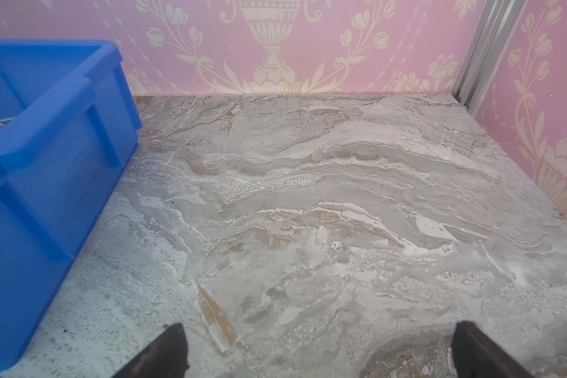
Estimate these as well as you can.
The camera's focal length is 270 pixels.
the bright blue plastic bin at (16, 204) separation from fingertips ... 18.2 centimetres
